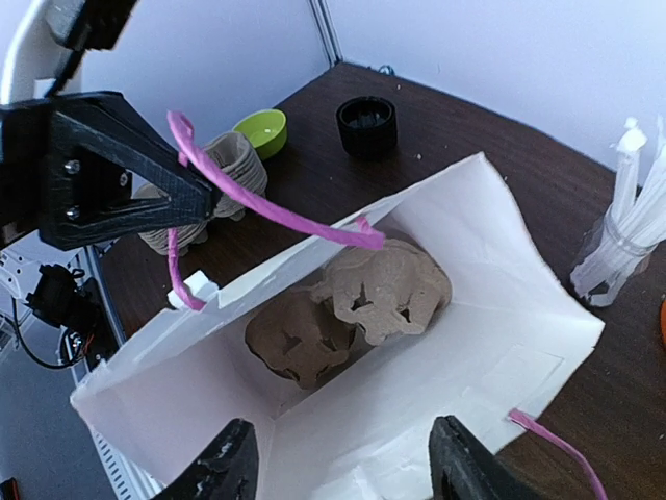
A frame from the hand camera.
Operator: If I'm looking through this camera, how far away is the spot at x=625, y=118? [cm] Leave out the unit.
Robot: 36.2
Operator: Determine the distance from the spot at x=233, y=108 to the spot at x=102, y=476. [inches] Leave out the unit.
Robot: 29.3
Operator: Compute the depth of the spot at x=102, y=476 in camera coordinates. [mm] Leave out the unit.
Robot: 352
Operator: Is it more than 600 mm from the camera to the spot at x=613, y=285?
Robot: No.
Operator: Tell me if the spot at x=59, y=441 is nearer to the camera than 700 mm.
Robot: Yes.
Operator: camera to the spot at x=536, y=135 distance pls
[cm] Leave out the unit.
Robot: 49.7
